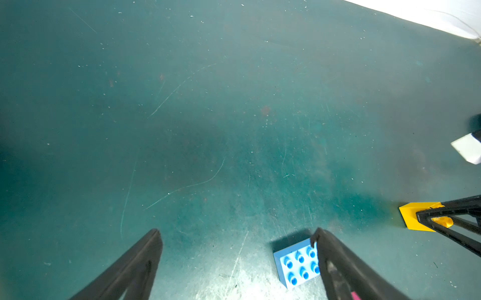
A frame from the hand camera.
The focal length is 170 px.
Prompt: Please find the distance between the long blue plastic brick and the gripper's fingertips. In inches, please. Round it. Spell it out.
Response: five inches

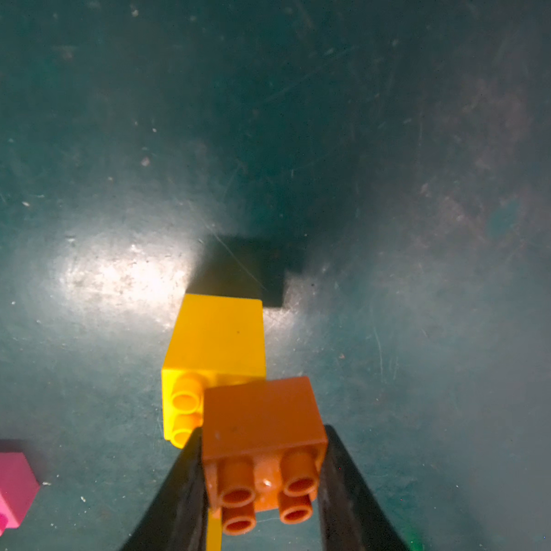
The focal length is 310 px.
Prompt: Please find the distance between the orange square brick at (265, 441) and the gripper's fingertips. In inches, please. Round it. Spell it out.
Response: one inch

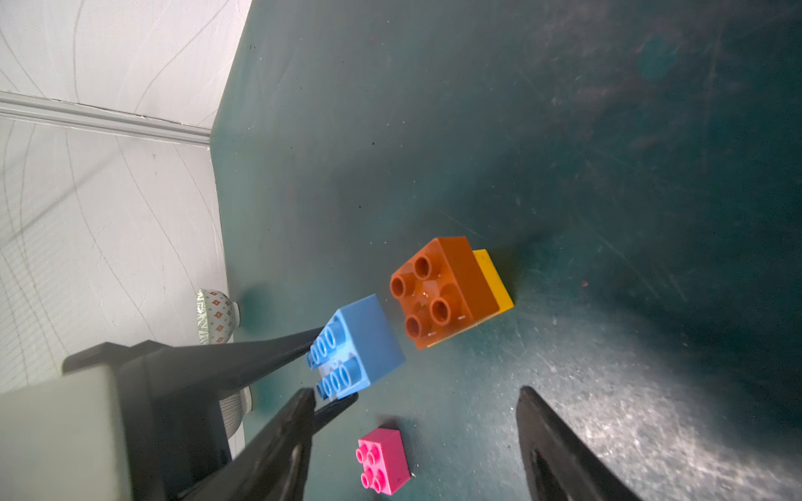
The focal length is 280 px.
Prompt: Please find the distance between the pink brick at (380, 453) and the gripper's fingertips. In inches, please. Round it. Spell it out.
Response: five inches

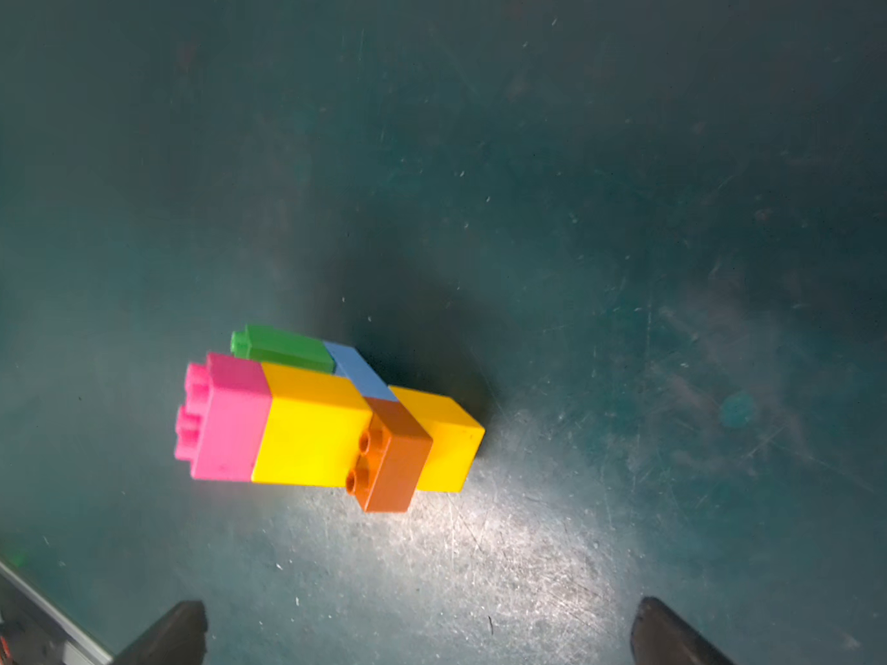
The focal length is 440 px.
Prompt: Please find the distance between the yellow brick at (322, 413) and the gripper's fingertips. In inches, please. Round it. Spell it out.
Response: three inches

